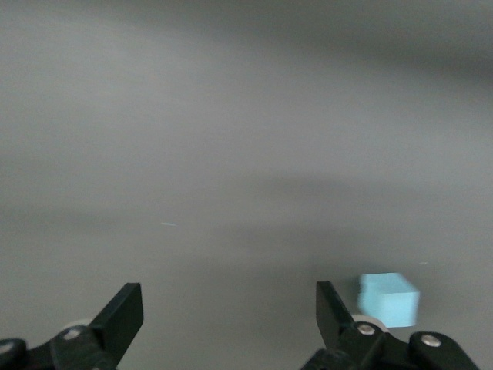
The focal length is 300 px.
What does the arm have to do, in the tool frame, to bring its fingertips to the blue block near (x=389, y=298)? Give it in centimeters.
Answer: Right: 22.0 centimeters / down: 12.7 centimeters / forward: 27.0 centimeters.
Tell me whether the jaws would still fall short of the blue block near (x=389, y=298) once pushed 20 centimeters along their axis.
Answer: Yes.
